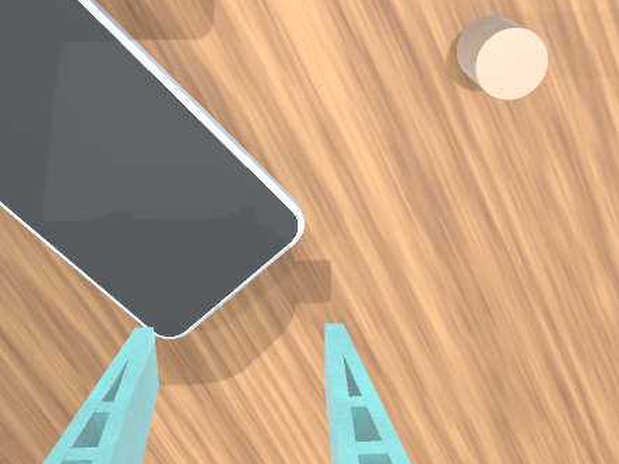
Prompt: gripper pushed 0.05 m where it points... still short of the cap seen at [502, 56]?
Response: yes

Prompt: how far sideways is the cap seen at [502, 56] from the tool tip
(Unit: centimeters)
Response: 7 cm to the right

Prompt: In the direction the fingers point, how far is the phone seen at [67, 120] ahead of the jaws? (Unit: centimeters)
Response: around 10 cm

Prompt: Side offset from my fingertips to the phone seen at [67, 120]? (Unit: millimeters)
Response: 60 mm to the left

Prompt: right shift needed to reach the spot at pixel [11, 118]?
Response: no

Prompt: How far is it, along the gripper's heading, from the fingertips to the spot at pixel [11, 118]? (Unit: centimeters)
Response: around 10 cm

